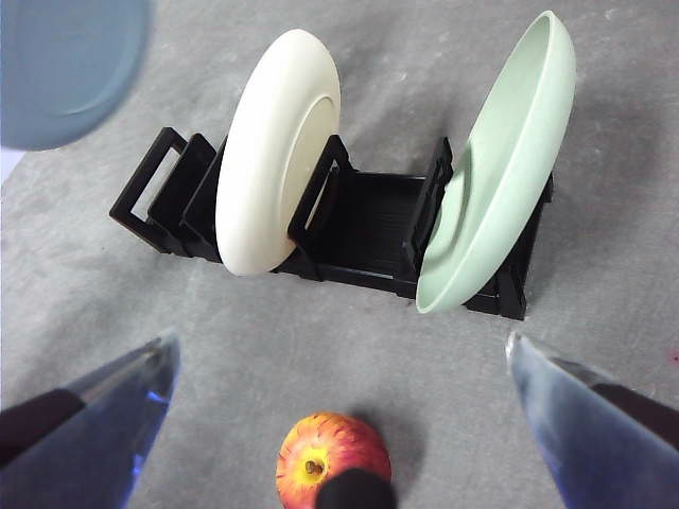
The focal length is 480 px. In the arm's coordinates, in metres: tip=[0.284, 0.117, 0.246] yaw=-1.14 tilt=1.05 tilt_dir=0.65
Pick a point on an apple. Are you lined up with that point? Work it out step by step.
Apple: at (332, 457)
Going straight down, the gripper lands at: (469, 496)
Error right in the image ≈ -0.072 m
Error up in the image ≈ 0.016 m
Image right, in the arm's axes = (cos(yaw), sin(yaw)) = (cos(-1.14), sin(-1.14)) = (0.418, -0.909)
Image up, in the arm's axes = (-sin(yaw), cos(yaw)) = (0.909, 0.418)
Move = error right × image right + error up × image up = -0.072 × (0.418, -0.909) + 0.016 × (0.909, 0.418) = (-0.016, 0.072) m
Target = tip + move = (0.284, 0.117) + (-0.016, 0.072) = (0.268, 0.189) m
Distance to move = √((-0.016)² + 0.072²) = 0.074 m
Lined up (within 0.02 m)? 0.074 ≥ 0.02, so no
